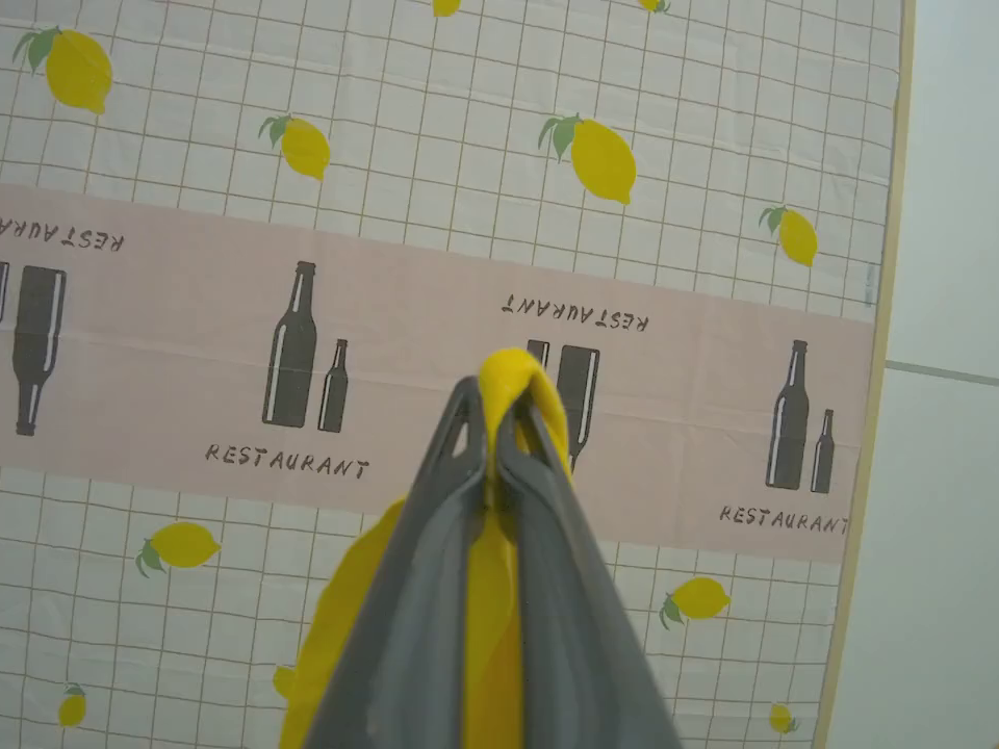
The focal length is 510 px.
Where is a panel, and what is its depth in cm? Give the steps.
Pixel: (221, 313)
Opposite edges: (309, 504), (349, 238)
Size in pixels = √((349 - 309)² + (504 - 238)²) = 269 px
Physical size ≈ 29.3 cm
Depth = focal length · physical size / size in pixels = 510 · 29.3 / 269 = 55.6 cm
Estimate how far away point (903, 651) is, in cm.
81.3
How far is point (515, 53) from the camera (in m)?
0.579
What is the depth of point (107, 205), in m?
0.538
